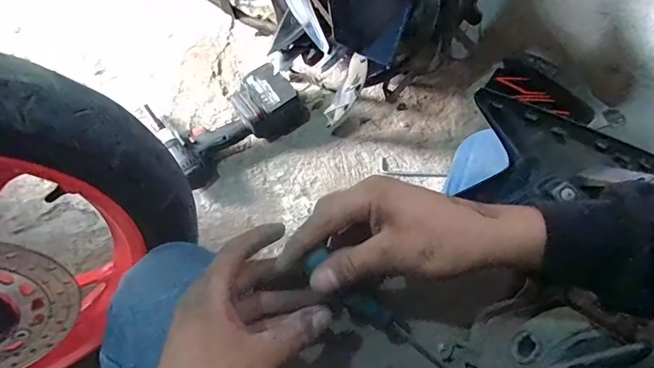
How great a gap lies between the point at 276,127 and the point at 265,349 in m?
0.593

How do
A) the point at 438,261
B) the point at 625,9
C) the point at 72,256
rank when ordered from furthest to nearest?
1. the point at 72,256
2. the point at 625,9
3. the point at 438,261

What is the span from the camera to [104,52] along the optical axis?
0.934 m

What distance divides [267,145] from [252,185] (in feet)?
0.284

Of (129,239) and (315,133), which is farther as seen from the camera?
(315,133)

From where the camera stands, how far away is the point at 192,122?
0.827 meters

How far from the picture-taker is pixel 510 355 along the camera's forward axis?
32.6 centimetres

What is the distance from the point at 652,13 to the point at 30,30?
3.866 feet

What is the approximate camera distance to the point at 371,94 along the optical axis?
0.820 m

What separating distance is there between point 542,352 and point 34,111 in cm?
45.6

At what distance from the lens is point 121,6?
0.986m

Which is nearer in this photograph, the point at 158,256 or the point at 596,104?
the point at 158,256

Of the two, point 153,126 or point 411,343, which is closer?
point 411,343

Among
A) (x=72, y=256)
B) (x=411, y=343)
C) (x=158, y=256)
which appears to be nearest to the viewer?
(x=411, y=343)

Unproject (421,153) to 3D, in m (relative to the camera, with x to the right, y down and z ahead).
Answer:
(0.170, -0.055, 0.764)

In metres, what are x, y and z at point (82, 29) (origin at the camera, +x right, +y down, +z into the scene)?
(-0.555, -0.352, 0.961)

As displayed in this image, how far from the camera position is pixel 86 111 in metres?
0.394

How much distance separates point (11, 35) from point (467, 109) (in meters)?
0.999

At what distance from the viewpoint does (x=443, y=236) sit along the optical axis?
0.248m

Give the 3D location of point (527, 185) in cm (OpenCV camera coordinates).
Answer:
(17.7, 0.2, 37.4)

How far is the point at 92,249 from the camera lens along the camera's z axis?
2.423 feet

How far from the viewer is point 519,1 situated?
0.732 metres

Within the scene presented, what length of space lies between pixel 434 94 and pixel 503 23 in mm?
173
